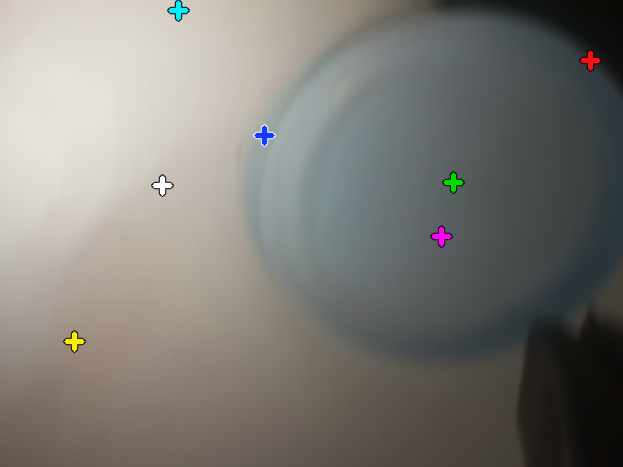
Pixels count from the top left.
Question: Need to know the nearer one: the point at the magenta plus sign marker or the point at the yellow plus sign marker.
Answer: the point at the magenta plus sign marker

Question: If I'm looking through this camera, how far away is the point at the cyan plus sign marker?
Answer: 461 millimetres

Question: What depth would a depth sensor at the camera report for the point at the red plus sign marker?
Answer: 348 millimetres

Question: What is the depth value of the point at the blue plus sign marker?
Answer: 417 millimetres

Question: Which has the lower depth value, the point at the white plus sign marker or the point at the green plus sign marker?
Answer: the point at the green plus sign marker

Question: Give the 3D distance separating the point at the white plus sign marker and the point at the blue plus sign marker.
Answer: 72 millimetres

